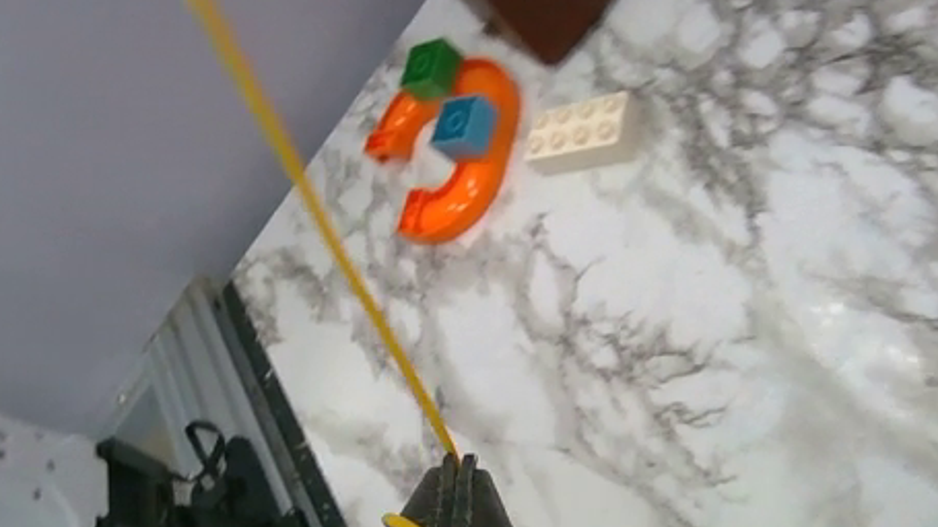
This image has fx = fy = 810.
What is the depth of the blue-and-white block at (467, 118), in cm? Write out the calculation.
Real size ≈ 4.0 cm
Endpoints: (455, 159), (475, 94)
Apparent size = sqrt((475 - 455)^2 + (159 - 94)^2) = 68 px
Distance from the camera = focal length * real size / apparent size = 810 * 4.0 / 68 = 47.6 cm
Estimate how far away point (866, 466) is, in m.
0.321
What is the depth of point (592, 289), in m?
0.435
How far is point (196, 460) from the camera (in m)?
0.619
